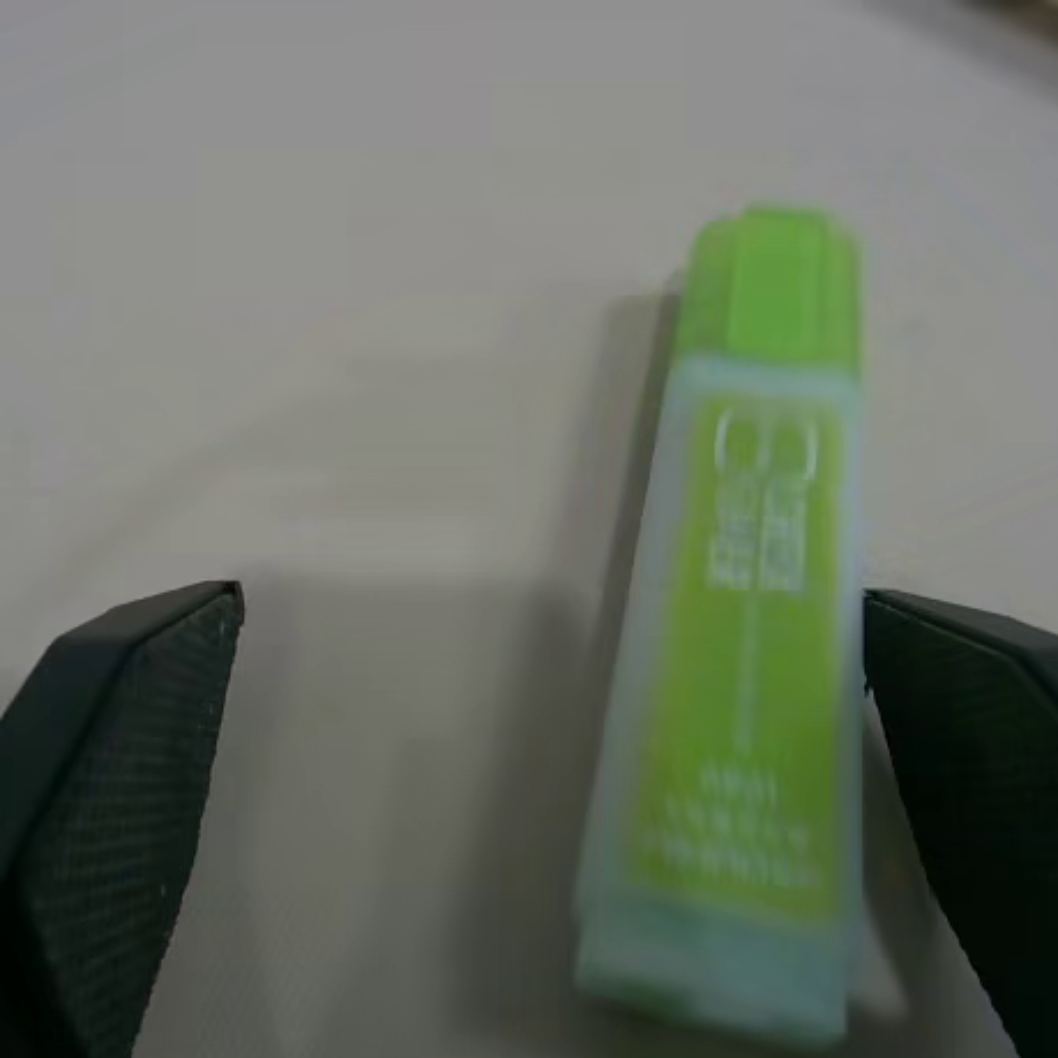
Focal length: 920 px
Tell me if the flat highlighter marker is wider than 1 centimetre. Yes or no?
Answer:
yes
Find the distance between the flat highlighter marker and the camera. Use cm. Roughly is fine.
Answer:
9 centimetres
